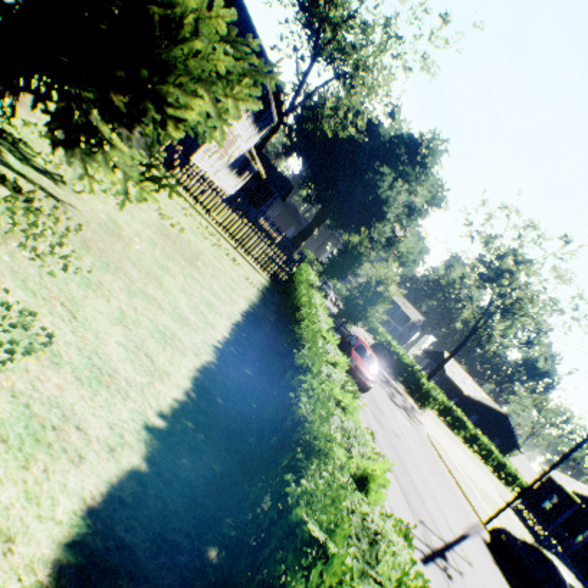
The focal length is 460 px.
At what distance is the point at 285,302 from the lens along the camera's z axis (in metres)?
18.4

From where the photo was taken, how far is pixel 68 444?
4.42 m

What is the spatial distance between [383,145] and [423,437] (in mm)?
48726

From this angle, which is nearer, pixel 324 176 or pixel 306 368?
pixel 306 368

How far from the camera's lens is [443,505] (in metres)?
15.9

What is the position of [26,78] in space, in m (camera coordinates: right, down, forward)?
(-4.60, -3.69, 8.61)

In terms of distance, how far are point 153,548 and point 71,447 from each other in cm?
123

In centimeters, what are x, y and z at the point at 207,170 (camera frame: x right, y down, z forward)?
(-602, -866, 3412)

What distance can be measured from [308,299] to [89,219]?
276 inches

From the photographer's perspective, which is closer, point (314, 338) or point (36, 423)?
point (36, 423)

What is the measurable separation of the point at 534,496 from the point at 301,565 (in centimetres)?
4637

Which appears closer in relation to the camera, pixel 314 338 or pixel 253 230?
pixel 314 338

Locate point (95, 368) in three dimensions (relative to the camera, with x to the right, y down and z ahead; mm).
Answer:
(-2447, 954, 5813)

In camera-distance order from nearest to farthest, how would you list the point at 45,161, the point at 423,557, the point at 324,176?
the point at 423,557 → the point at 45,161 → the point at 324,176

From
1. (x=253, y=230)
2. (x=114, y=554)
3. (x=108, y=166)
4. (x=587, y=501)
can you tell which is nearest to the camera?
(x=114, y=554)

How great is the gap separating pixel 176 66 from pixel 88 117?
6.91ft

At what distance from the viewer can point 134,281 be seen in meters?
9.33

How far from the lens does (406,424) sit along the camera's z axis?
2479cm

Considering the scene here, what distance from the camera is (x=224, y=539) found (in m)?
4.17

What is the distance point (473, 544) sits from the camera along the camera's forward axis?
582 inches

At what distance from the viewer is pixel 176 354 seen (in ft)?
26.5

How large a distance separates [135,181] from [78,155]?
1.10 meters

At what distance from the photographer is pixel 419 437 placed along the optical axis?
24975mm
